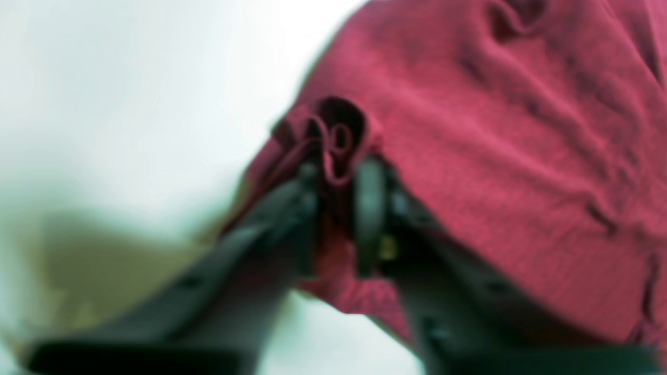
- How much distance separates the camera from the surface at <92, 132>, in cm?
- approximately 12.0cm
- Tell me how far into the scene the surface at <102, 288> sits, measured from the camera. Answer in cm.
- approximately 13.8cm
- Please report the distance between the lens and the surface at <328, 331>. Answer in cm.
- approximately 17.3cm
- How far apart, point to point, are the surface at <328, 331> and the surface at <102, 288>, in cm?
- approximately 11.6cm
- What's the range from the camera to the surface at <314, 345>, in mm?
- approximately 174mm
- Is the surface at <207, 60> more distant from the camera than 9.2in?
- no
